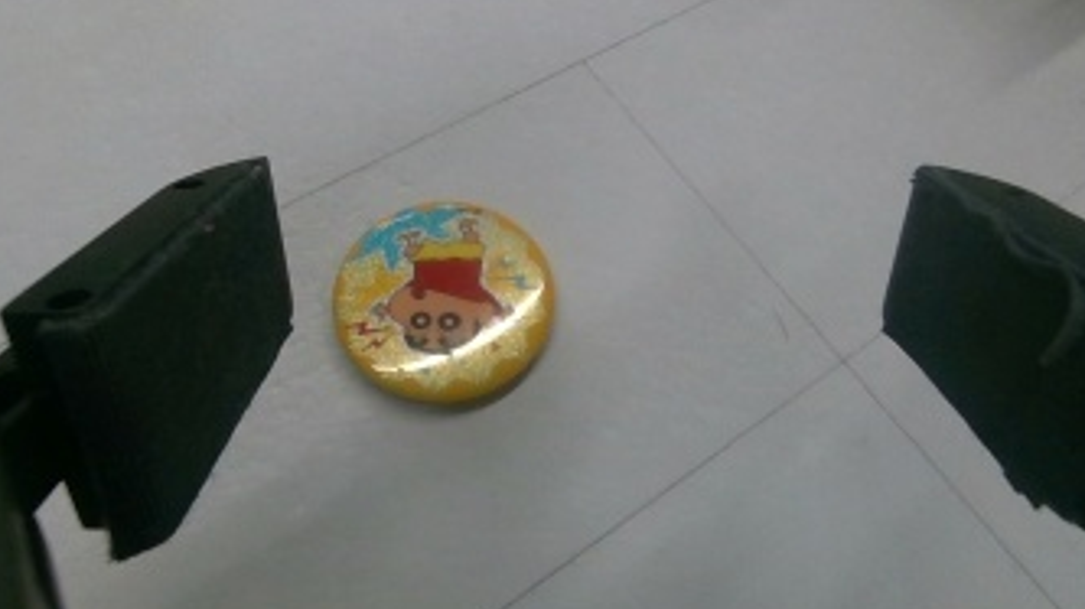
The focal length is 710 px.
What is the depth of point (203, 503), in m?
0.125
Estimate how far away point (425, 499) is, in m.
0.127
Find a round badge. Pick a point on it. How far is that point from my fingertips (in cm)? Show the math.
Where the fingertips would meet: at (572, 233), depth ≈ 10.8 cm
Round badge: at (441, 288), depth ≈ 13.9 cm
Ahead = object depth − fingertip depth = 13.9 − 10.8 = 3.1 cm
Right of the fingertips ≈ -2.4 cm
Down from the fingertips ≈ 0.9 cm
Straight-line distance = √(ahead² + right² + down²) = √(3.1² + (-2.4)² + 0.9²) = 4.0 cm
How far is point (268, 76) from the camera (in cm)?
17.0
